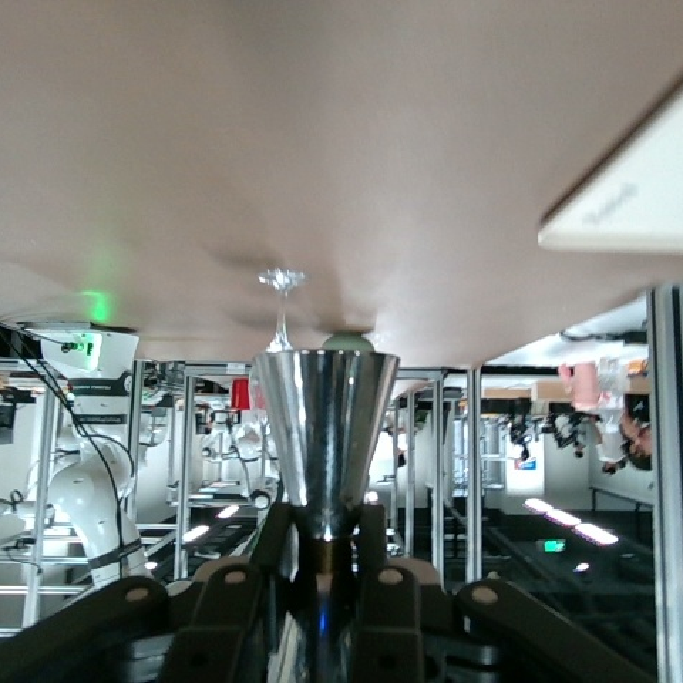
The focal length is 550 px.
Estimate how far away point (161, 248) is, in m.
0.614
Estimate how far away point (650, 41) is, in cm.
26.5
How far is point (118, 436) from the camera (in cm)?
118.8
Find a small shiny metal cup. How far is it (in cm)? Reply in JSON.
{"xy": [325, 397], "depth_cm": 13.0}
